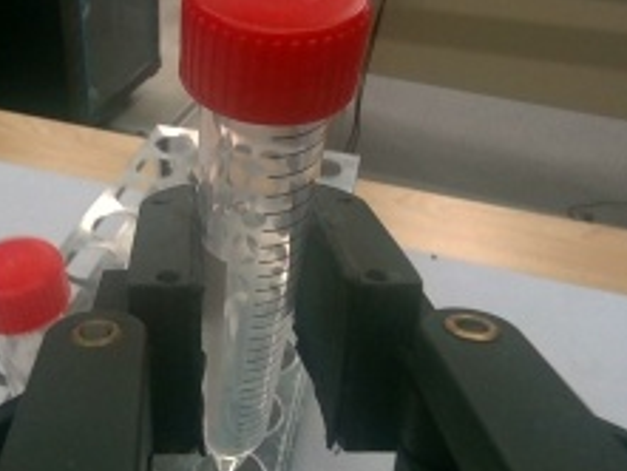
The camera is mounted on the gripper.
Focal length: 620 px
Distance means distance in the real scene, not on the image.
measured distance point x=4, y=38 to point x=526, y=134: 1.626 metres
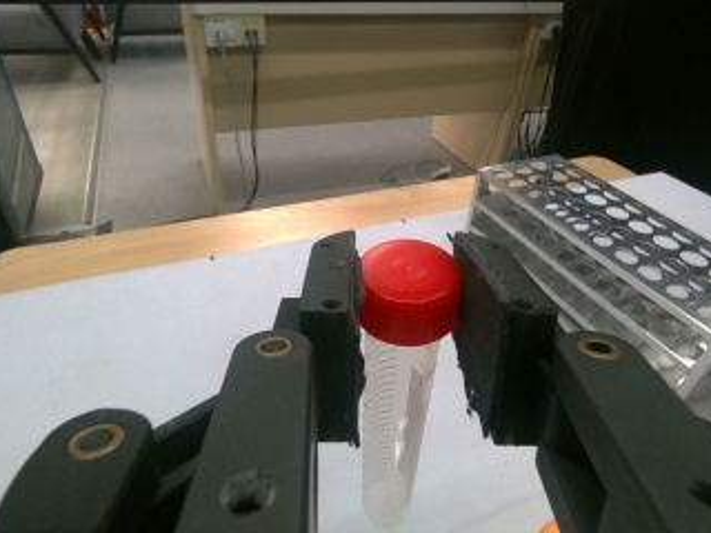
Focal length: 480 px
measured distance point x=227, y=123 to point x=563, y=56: 1.056 metres
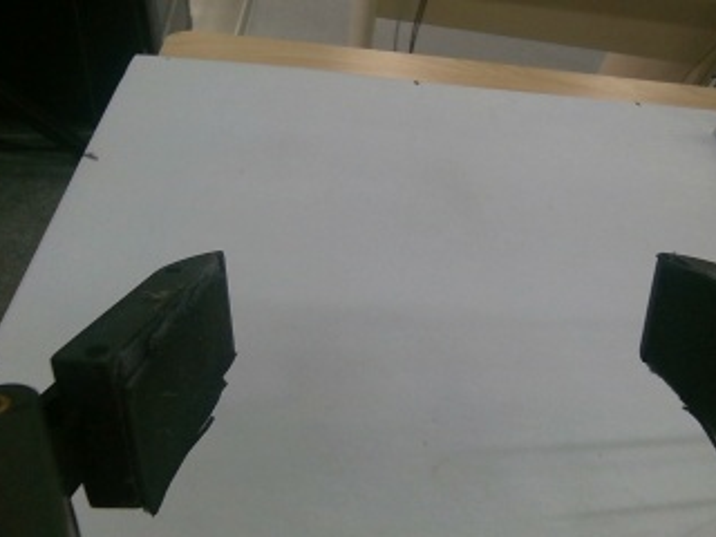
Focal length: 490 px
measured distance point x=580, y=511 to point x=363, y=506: 0.075 metres
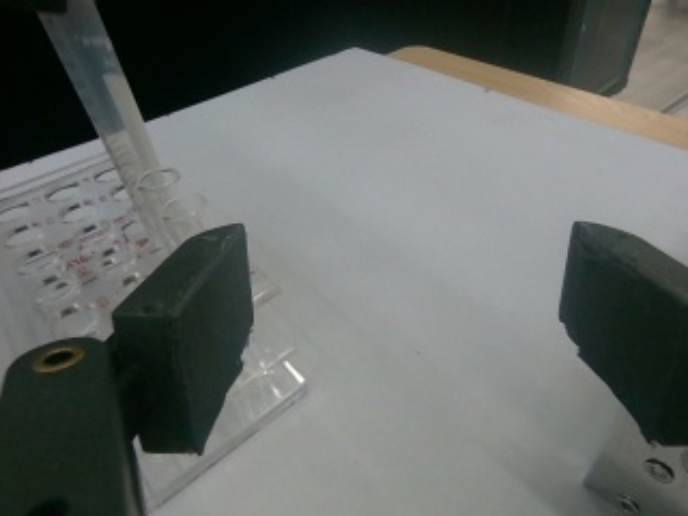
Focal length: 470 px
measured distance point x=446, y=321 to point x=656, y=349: 0.182 metres
